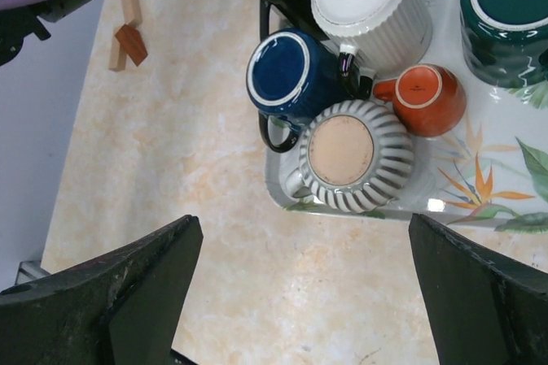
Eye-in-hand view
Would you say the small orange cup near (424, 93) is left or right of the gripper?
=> Right.
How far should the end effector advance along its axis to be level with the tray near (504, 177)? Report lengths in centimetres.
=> About 11.1 centimetres.
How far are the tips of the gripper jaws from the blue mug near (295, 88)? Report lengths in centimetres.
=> About 18.7 centimetres.
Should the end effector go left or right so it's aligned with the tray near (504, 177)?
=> Right.
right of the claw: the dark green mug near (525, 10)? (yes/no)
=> Yes.
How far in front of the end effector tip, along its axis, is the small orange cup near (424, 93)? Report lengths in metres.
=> About 0.155 metres.
